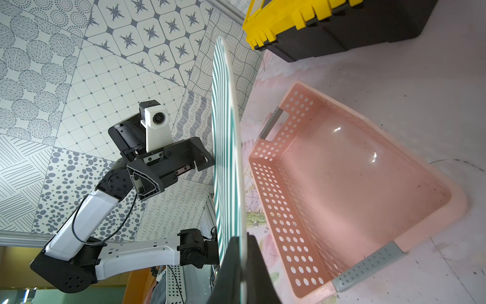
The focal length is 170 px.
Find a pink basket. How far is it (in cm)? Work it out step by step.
Location: (355, 200)
Edges: (283, 99), (391, 262)
Apparent span = √((391 - 283)² + (262 - 99)²) = 196 px
Actual span ≈ 29.3 cm
Distance from the camera = focal length × actual span / apparent span = 170 × 29.3 / 196 = 25.4 cm
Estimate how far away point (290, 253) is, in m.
0.275
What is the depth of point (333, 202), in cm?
29.6
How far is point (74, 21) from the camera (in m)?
0.534
